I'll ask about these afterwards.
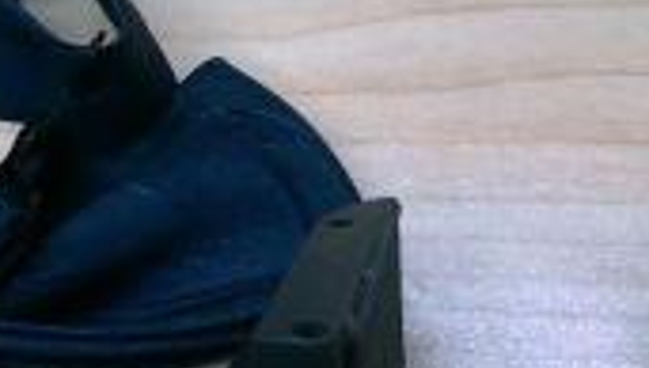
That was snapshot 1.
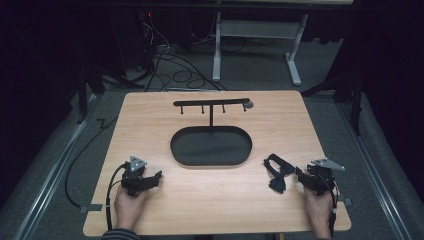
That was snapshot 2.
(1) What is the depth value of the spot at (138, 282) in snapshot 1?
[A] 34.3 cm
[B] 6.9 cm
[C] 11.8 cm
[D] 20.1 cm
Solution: [C]
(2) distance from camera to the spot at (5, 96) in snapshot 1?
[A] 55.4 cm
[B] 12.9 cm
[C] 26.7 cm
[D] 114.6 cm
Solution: [B]
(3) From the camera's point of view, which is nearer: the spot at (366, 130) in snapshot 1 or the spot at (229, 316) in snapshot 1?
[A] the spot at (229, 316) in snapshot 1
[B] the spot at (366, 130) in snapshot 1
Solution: [A]
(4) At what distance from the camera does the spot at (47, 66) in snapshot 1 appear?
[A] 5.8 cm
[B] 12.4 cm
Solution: [B]
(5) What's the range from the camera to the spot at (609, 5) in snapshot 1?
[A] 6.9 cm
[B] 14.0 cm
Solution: [B]
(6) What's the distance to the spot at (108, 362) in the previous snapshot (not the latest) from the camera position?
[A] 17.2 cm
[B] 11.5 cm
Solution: [B]
